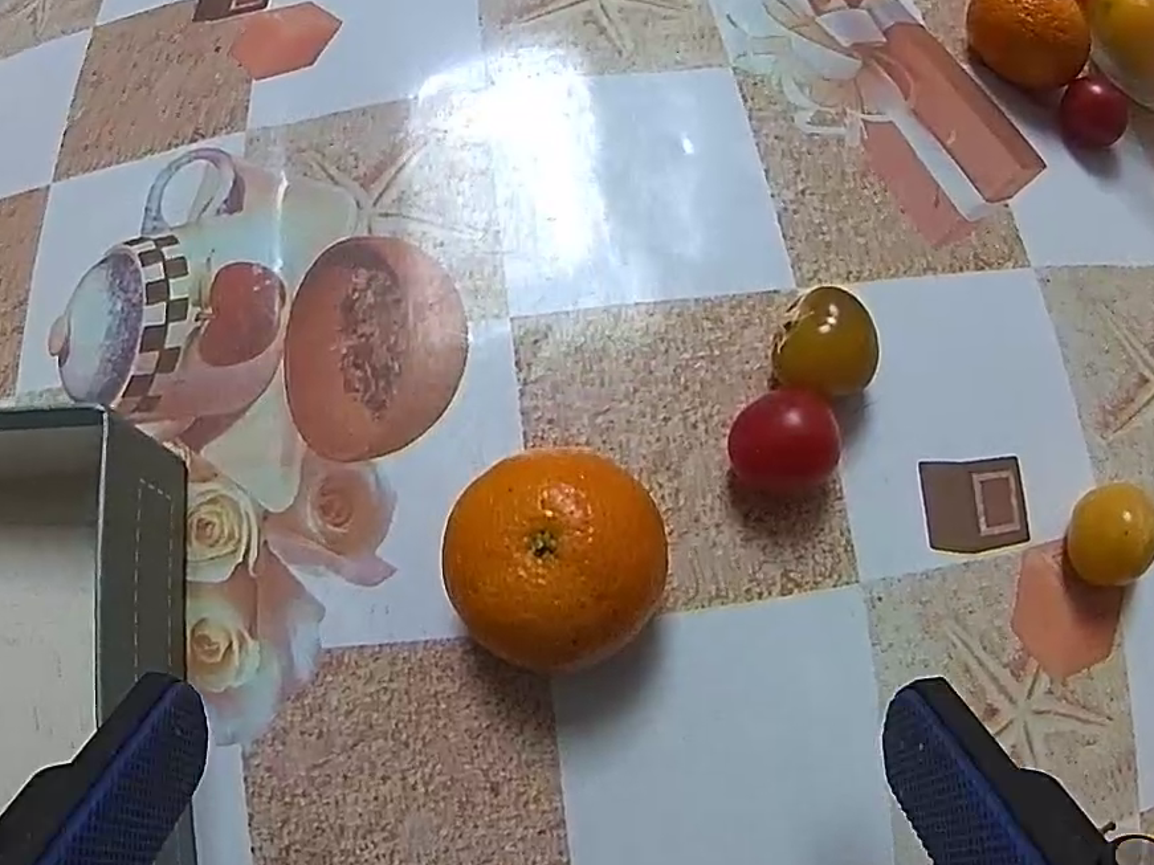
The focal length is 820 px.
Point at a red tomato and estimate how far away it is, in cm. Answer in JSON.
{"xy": [786, 440], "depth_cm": 14.5}
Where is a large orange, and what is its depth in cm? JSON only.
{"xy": [550, 542], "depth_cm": 12.7}
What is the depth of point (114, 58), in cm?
20.8
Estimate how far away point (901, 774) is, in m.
0.10
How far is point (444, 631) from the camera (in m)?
0.15
